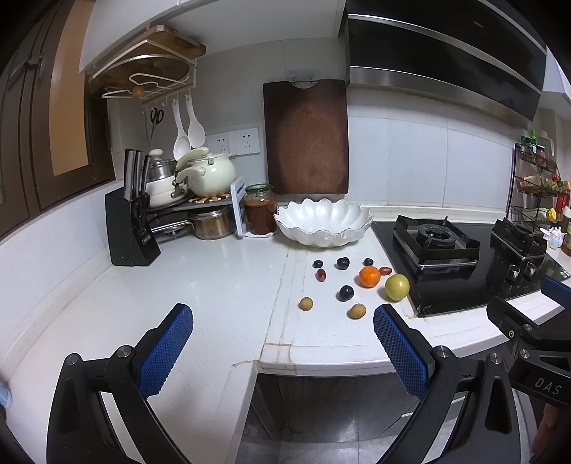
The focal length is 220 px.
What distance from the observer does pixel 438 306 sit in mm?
318

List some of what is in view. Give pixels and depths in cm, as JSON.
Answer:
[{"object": "knife block", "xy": [130, 228], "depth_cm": 49.1}, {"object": "jar", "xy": [259, 209], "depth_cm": 63.2}, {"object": "yellow-green fruit", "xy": [397, 287], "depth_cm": 34.5}, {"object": "empty white scalloped bowl", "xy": [323, 222], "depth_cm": 71.0}, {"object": "cutting board", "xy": [307, 137], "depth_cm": 64.3}]

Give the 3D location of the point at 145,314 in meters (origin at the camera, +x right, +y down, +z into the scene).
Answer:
(-0.281, 0.149, 0.370)

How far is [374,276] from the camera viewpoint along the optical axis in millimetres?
396

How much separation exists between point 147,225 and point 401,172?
2.801 ft

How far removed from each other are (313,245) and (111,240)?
597mm

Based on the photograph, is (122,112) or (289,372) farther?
(122,112)

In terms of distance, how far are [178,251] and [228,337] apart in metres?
0.398

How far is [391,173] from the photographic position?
0.677 meters

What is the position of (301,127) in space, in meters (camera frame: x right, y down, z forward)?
(0.058, -0.366, 0.630)

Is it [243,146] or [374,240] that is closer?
[374,240]

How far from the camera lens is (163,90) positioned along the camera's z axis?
0.523 m

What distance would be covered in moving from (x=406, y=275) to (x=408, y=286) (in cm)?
8.7

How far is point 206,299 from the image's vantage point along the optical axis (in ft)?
1.361

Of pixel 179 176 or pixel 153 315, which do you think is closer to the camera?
pixel 153 315

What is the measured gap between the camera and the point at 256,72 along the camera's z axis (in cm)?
57.6

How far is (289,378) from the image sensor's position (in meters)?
0.298

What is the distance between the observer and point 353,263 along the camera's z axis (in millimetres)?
494
